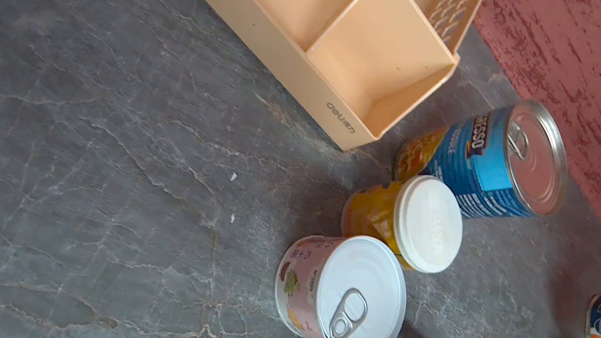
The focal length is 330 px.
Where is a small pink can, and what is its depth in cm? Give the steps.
Pixel: (339, 277)
Edge pixels: (276, 299), (405, 299)
Apparent size = 405 - 276 = 129 px
Physical size ~ 9.2 cm
Depth = focal length * physical size / apparent size = 330 * 9.2 / 129 = 23.5 cm
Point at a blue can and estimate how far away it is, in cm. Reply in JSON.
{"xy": [497, 156], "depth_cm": 24.1}
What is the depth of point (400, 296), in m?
0.234
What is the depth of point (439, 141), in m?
0.292
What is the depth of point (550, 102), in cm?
49.0
